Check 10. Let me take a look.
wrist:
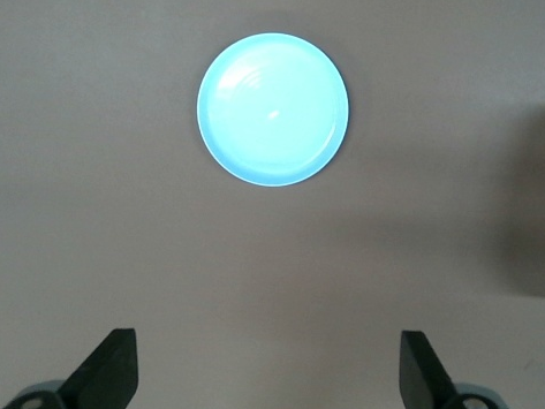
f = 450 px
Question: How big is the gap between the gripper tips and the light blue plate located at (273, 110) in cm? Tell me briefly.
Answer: About 42.7 cm.

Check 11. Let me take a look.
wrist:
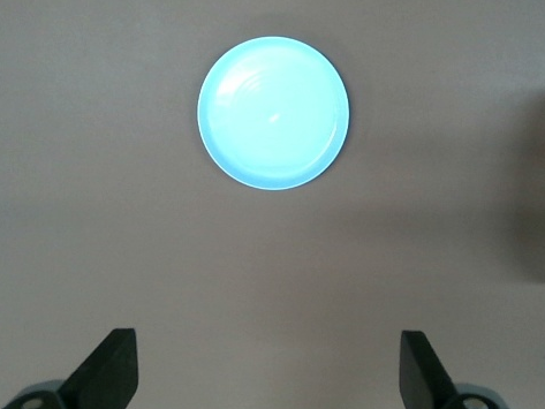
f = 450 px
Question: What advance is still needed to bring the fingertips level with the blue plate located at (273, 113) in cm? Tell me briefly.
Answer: About 40.7 cm along the axis.

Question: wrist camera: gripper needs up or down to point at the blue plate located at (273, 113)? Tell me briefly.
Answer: Move the hand up.

